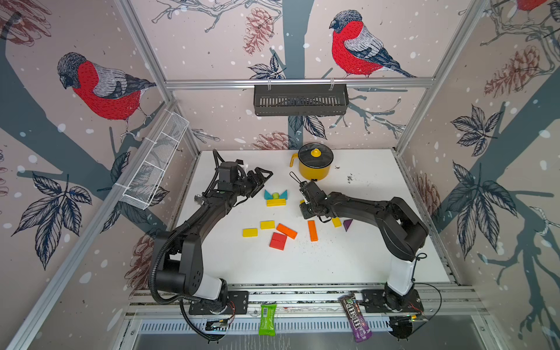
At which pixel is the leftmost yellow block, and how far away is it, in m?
(247, 232), 0.913 m
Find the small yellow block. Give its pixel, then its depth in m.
(270, 225), 0.924 m
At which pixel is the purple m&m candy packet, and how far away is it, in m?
(362, 332), 0.682 m
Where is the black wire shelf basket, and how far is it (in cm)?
(286, 99), 107.5 cm
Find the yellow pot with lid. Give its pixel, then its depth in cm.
(315, 160), 106.3 cm
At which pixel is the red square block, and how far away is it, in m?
(278, 241), 0.907 m
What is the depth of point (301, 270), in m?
0.820
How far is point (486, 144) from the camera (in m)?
0.677
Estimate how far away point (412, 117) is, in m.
1.096
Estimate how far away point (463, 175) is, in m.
0.777
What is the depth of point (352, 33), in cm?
82.8
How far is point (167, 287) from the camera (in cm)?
43.2
